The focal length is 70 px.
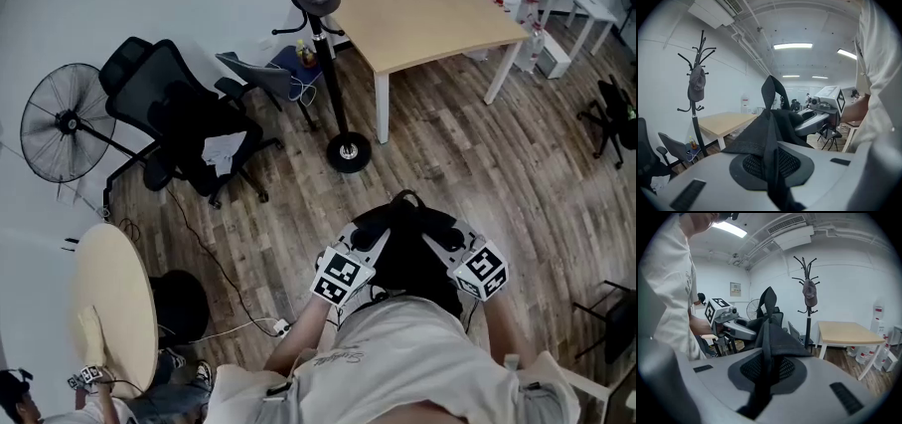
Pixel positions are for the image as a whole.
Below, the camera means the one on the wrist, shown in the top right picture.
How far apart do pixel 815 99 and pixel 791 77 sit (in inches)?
232.14

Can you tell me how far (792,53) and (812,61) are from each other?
1527mm

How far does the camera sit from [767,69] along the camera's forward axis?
135.50 inches

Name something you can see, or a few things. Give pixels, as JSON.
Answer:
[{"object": "backpack strap", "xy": [769, 138]}]

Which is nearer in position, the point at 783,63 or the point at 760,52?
the point at 760,52

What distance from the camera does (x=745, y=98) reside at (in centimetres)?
237.0

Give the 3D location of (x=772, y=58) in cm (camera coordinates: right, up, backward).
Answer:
(19.0, 287.3, -354.4)

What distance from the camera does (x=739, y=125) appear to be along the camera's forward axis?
91.2 centimetres

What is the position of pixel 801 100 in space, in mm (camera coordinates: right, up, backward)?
(2576, 385, -5159)

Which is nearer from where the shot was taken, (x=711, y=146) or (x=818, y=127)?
(x=818, y=127)

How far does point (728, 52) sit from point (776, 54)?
2663mm

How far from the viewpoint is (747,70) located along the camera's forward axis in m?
2.574

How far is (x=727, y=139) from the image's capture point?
1.611 metres

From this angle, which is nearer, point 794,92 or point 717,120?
point 717,120

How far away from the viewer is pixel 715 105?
1411mm

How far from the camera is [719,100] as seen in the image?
4.961 feet

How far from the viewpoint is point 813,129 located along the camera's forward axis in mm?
140

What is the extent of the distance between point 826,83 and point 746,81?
6.180 m
